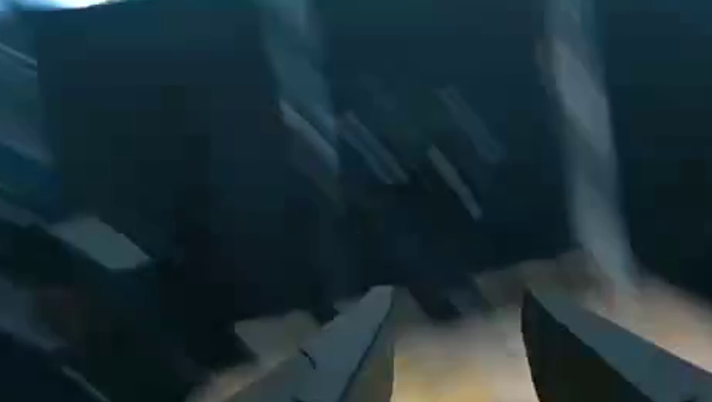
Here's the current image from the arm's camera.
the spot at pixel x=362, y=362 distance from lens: 3 in
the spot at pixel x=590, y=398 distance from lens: 3 in
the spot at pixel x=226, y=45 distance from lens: 28 in
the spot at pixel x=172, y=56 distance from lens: 28 in
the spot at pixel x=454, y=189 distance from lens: 27 in
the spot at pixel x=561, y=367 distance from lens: 3 in
